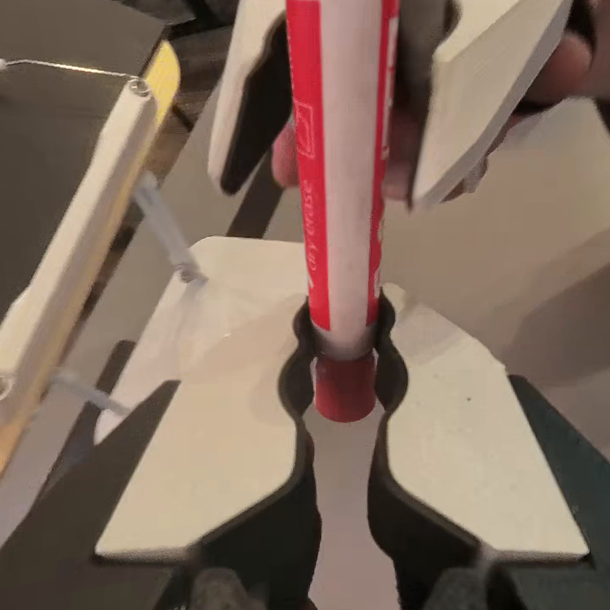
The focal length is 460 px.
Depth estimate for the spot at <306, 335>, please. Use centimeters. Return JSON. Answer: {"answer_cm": 12.0}
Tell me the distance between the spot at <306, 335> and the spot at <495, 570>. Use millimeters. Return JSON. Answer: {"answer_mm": 72}
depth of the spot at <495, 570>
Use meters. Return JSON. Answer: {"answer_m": 0.057}
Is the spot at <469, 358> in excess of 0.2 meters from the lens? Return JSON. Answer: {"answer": false}
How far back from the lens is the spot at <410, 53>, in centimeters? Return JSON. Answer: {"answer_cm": 14.0}
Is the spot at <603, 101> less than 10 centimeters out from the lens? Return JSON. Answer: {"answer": false}
